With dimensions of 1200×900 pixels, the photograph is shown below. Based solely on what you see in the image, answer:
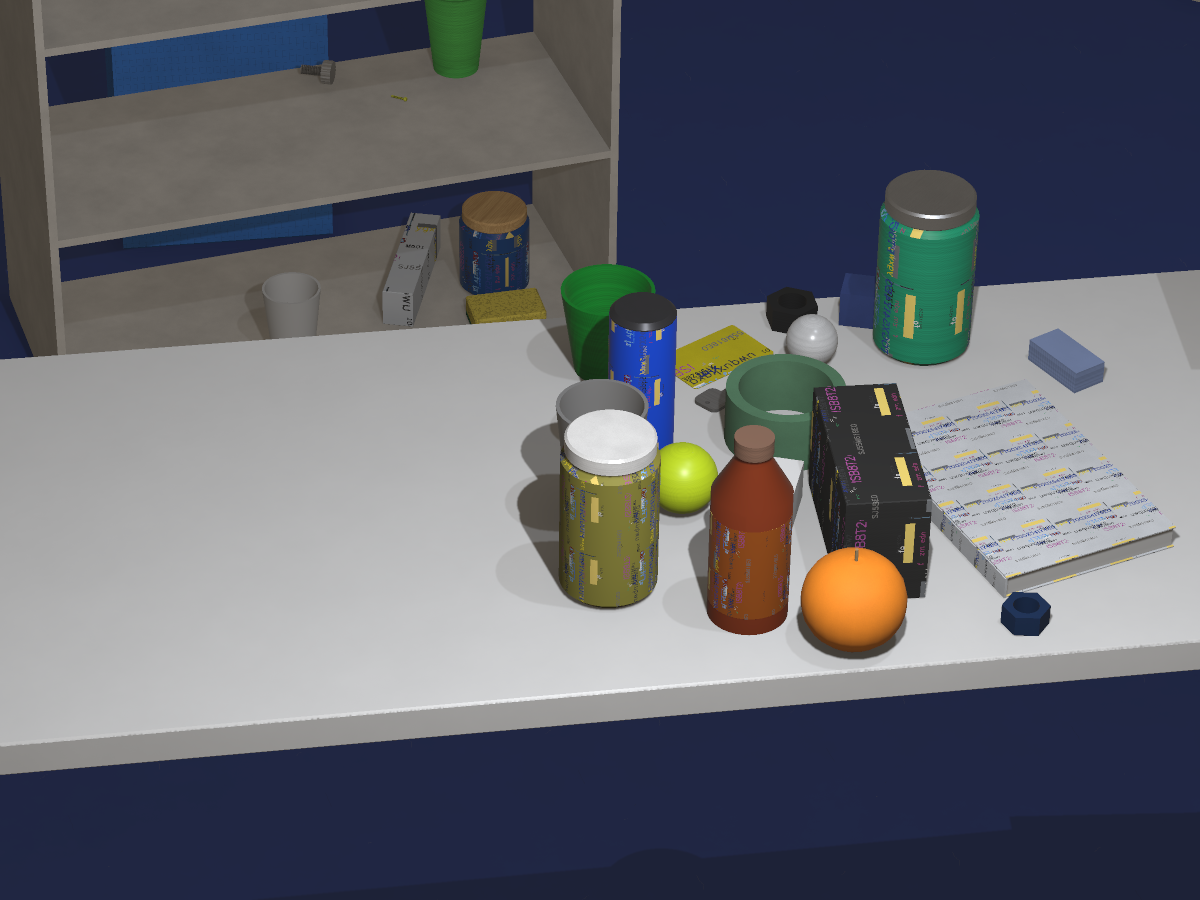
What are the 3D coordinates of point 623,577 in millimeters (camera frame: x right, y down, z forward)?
(18, 96, 3174)

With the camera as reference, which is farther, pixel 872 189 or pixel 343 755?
pixel 872 189

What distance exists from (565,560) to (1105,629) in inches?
16.17

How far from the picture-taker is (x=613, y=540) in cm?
315.3

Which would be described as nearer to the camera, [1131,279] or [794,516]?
[794,516]

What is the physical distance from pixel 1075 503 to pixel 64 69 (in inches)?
104.39

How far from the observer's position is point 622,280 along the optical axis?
3.450 m

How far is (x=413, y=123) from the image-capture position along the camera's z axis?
5.032 meters

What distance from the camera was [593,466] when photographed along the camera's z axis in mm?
3120

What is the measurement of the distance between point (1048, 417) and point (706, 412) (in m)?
0.275

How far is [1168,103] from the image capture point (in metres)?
5.607

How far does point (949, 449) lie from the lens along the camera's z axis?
334.0 cm

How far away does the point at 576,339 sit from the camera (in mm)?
3420

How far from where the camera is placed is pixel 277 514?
3289mm

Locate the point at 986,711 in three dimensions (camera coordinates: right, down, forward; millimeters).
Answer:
(417, 282, 4552)

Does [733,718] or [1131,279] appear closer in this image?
[1131,279]

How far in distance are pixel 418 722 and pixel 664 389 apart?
373 millimetres
